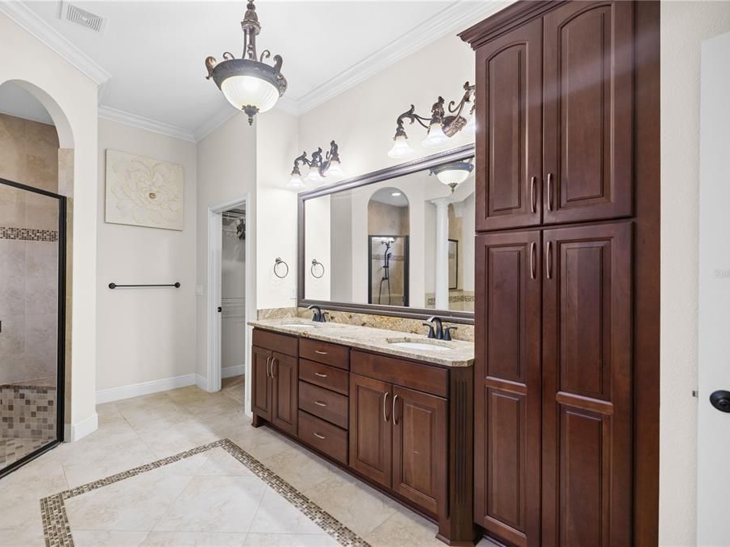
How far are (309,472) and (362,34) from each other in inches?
117

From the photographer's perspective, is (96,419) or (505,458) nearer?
(505,458)

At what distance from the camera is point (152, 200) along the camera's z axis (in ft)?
12.9

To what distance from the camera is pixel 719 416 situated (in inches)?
47.2

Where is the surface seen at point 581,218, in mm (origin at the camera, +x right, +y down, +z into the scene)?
(833, -213, 1495)

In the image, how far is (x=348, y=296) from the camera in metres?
3.14

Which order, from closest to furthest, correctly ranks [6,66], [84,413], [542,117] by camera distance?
[542,117], [6,66], [84,413]

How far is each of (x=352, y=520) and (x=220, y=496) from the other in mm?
793

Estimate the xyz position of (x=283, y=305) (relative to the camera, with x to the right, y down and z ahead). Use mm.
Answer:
(-777, 298, 3511)

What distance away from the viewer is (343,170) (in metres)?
3.17

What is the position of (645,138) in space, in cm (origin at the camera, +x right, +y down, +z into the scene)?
(98, -48, 137)

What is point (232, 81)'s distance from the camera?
6.20ft

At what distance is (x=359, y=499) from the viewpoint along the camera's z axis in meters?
2.15

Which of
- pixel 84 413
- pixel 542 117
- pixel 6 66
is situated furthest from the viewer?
pixel 84 413

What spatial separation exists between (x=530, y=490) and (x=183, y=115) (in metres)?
4.26

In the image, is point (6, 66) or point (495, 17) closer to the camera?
point (495, 17)

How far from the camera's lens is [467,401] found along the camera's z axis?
5.94 ft

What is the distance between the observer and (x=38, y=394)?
2.77 m

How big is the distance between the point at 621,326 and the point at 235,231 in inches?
164

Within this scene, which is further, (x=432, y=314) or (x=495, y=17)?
(x=432, y=314)

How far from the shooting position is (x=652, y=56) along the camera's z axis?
135cm

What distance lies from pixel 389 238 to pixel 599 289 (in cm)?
160

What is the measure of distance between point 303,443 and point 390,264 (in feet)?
4.77
